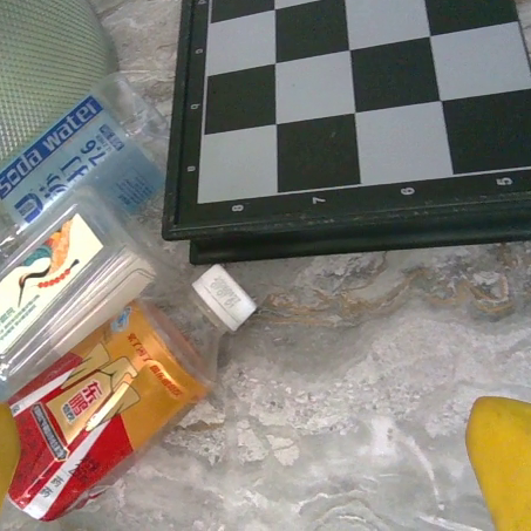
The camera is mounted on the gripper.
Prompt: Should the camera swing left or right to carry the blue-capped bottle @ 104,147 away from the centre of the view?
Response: Right

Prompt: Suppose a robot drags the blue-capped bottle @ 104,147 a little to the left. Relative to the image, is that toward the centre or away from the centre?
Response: Away from the centre

